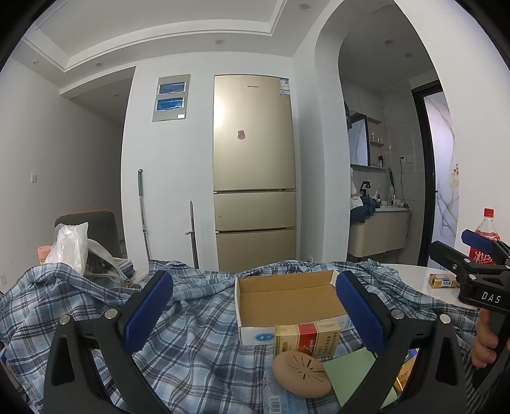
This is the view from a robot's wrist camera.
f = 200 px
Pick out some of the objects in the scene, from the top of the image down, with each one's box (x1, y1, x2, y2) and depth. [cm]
- gold refrigerator: [213, 75, 296, 272]; 118.5 cm
- bathroom mirror: [348, 113, 370, 166]; 192.0 cm
- brown chair: [55, 210, 122, 257]; 69.4 cm
- open cardboard box: [235, 270, 353, 346]; 37.5 cm
- red and yellow box: [274, 320, 341, 358]; 21.0 cm

